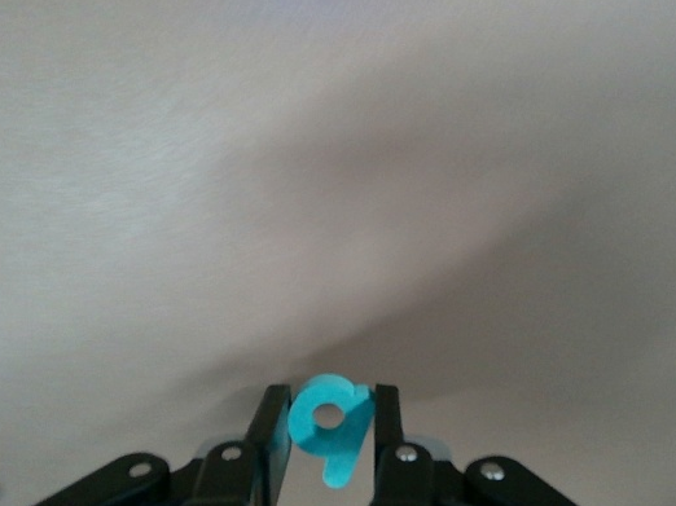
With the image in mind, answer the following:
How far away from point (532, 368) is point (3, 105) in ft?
0.660

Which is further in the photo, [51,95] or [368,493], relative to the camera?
[368,493]

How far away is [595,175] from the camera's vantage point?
167 millimetres

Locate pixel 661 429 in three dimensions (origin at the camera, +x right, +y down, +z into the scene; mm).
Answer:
(123, 67, 185)

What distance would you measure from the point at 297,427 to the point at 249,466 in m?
0.031

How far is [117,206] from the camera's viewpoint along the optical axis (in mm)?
171

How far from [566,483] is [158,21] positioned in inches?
8.66

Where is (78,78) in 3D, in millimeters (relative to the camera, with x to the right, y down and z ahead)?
(-83, -56, 163)

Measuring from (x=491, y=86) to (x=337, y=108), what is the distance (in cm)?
5.2

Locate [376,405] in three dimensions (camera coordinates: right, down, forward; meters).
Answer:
(0.011, 0.044, 0.145)

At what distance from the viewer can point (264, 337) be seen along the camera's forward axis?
179mm

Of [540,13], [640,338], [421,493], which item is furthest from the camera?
[640,338]

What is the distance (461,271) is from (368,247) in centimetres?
3.4

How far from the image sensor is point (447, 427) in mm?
186

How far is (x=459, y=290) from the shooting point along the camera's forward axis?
175mm

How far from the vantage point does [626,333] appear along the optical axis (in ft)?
0.583

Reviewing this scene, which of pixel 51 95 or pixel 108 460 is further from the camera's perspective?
pixel 108 460

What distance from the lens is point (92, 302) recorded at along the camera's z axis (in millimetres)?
178

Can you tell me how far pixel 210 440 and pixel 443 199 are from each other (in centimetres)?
11.7

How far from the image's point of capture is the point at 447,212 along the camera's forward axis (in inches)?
6.69

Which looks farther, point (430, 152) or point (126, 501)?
point (430, 152)

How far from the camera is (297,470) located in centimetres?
18.9

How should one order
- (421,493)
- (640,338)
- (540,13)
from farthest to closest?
(640,338)
(540,13)
(421,493)
